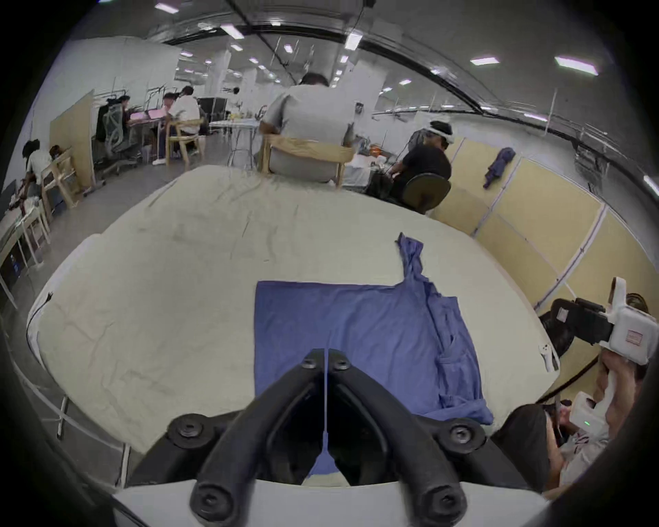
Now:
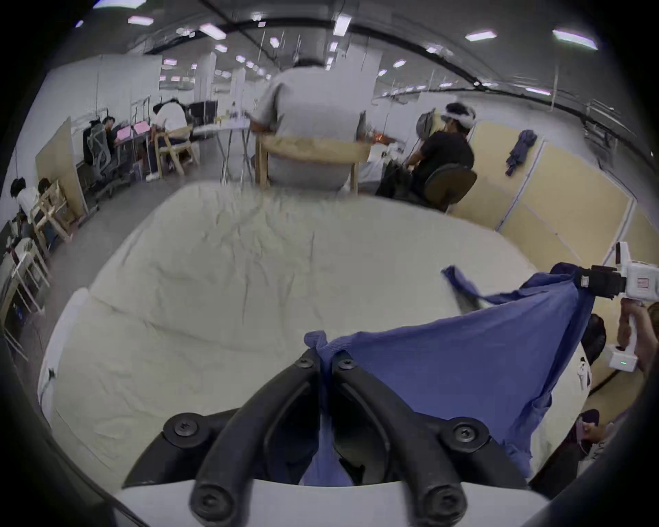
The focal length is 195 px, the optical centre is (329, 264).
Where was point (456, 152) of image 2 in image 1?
[434, 163]
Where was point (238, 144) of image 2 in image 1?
[245, 141]
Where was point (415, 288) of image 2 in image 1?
[371, 246]
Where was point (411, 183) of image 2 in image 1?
[391, 188]
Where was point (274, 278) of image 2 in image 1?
[268, 225]
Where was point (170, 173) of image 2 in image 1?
[176, 161]
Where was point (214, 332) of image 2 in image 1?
[222, 247]
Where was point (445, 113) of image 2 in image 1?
[430, 129]
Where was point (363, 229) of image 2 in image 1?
[339, 208]
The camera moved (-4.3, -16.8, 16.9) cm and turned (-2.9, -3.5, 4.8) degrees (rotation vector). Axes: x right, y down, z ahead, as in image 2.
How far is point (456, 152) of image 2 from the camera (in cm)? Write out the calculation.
Same point in image 1: (434, 163)
Lens distortion: too large to triangulate
Estimated depth ≈ 102.6 cm
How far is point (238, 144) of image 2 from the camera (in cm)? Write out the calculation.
Same point in image 1: (245, 141)
Lens distortion: too large to triangulate
Estimated depth ≈ 127.1 cm
